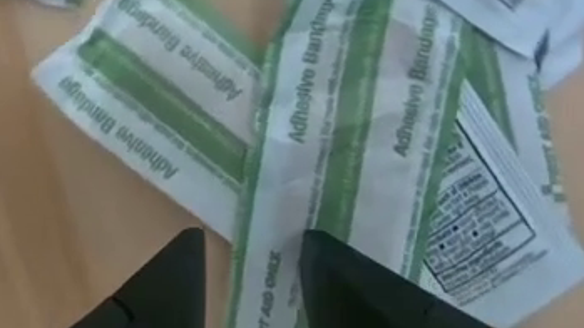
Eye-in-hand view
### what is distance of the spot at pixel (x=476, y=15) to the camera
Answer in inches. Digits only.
4.2

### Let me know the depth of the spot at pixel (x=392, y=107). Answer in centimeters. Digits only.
11.0

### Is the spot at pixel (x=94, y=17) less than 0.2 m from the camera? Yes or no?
Yes

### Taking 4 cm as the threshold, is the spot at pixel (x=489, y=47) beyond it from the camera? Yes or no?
Yes

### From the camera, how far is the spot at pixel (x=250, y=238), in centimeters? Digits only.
11.0

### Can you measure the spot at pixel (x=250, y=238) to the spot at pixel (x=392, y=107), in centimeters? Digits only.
3.8

